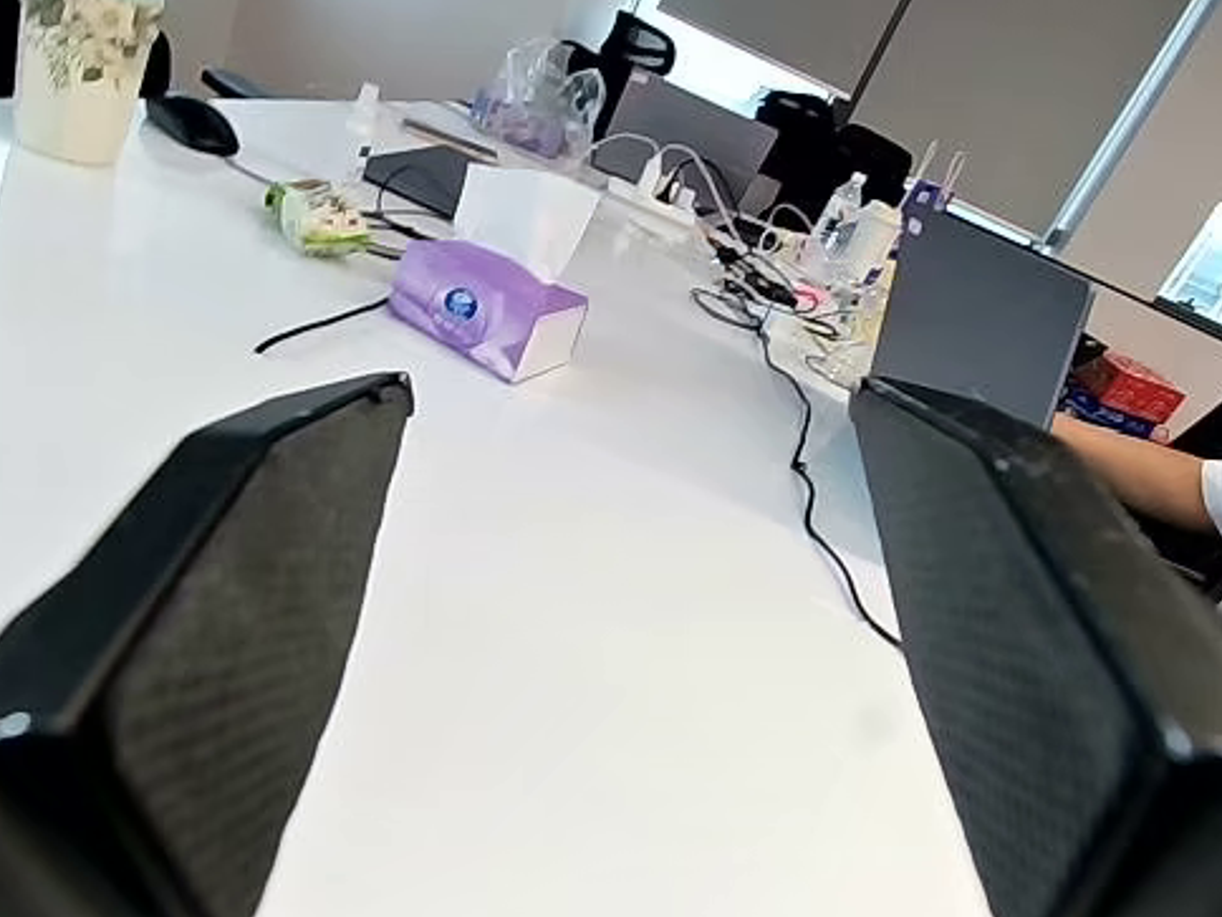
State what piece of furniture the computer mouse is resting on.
The white table.
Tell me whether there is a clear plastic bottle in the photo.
Yes, there is.
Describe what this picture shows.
Two dark gripper jaws reach over a white table holding a purple tissue pack, laptops, tangled cables and various small items, with chairs and window blinds behind.
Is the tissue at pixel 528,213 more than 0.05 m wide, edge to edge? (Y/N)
Y
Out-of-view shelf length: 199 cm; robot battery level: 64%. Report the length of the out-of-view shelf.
The out-of-view shelf is 199 cm long.
